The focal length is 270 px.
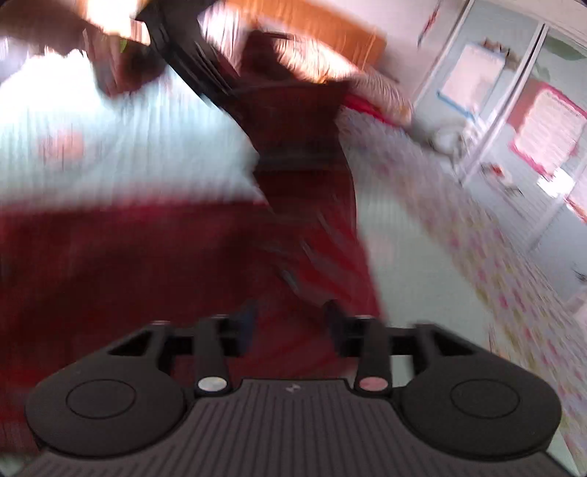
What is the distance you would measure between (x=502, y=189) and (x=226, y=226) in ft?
6.489

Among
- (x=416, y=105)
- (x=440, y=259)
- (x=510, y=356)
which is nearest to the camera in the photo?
(x=510, y=356)

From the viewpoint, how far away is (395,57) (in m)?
1.530

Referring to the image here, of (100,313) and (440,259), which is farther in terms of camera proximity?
(440,259)

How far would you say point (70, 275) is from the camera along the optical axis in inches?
8.16

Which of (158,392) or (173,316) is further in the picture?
(173,316)

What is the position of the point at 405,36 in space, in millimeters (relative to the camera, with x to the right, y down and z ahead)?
(784, -1503, 1402)

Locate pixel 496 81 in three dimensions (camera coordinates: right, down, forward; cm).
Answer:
(149.8, -122.9, 132.7)

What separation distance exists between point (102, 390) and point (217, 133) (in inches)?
22.61

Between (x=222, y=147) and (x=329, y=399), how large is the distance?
0.520 meters

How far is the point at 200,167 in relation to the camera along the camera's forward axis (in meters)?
0.420

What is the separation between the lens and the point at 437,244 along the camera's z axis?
1.738 feet

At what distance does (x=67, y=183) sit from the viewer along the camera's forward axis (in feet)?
0.941

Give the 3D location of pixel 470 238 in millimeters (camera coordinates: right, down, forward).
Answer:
(480, -20, 638)

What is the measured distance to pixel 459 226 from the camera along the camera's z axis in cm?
66.7

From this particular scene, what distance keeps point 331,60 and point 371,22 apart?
30.45 inches

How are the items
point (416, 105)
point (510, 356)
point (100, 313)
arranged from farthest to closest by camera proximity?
point (416, 105) > point (510, 356) > point (100, 313)

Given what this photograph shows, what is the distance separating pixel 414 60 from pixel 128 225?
7.244ft

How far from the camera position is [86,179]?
1.007 ft

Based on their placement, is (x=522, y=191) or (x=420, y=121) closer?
(x=522, y=191)

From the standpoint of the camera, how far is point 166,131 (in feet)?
1.557

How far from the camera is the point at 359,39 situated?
1.213 meters

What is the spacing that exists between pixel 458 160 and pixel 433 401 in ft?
7.300
